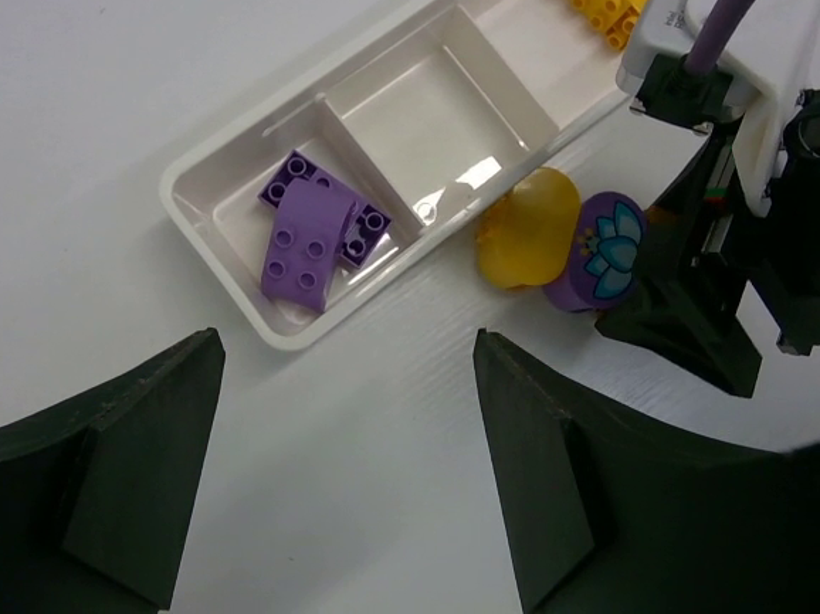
(1) If the gripper moves 200 mm straight forward, do its fingertips undershoot the position level with the purple brick seen at 314,213? Return a boolean.
Solution: False
(2) Which direction, right or left, would a robot push the purple brick seen at 314,213 to get it to the white tray seen at 456,90?
Solution: right
(3) is the white tray seen at 456,90 down or up from the purple brick seen at 314,213 in the photo? one word answer
Solution: up
